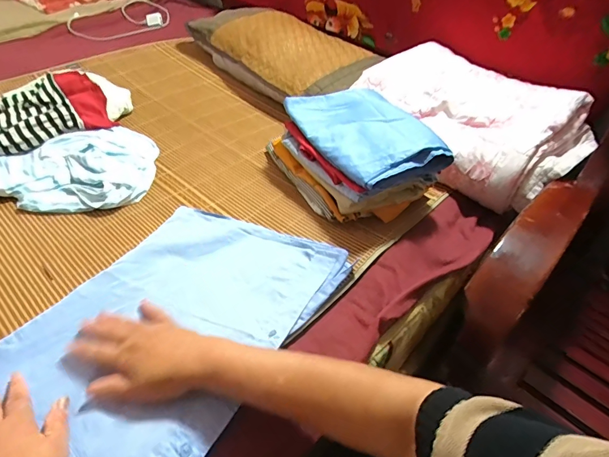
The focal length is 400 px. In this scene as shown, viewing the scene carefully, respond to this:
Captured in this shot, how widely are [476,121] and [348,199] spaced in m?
0.34

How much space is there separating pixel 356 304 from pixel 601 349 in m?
0.47

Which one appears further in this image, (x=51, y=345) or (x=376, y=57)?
(x=376, y=57)

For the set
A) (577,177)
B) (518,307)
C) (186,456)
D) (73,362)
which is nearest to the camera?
(186,456)

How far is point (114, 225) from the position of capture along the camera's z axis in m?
0.65

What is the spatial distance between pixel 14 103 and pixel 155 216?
17.18 inches

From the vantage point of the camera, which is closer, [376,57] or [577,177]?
[577,177]

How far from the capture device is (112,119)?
874 millimetres

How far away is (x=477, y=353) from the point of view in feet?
1.79

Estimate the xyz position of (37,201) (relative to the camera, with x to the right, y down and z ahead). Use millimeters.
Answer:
(-437, -45, 652)

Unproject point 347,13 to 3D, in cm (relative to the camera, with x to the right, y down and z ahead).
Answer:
(12.2, -61.1, 113.4)

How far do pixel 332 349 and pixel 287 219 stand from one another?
25.8cm

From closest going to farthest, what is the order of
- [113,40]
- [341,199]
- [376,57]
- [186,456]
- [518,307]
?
1. [186,456]
2. [518,307]
3. [341,199]
4. [376,57]
5. [113,40]

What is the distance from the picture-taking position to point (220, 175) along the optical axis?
2.572ft

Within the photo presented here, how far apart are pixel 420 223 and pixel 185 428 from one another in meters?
0.48

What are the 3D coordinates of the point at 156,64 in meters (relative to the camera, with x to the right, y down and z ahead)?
(-0.404, -0.449, 1.089)

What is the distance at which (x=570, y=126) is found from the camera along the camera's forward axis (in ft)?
2.54

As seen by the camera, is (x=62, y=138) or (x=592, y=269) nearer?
(x=62, y=138)

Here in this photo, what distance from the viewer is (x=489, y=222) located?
29.03 inches

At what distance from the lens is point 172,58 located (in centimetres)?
112.3

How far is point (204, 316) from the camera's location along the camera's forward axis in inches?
20.74

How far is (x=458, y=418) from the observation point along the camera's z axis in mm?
307

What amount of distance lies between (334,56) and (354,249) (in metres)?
0.60
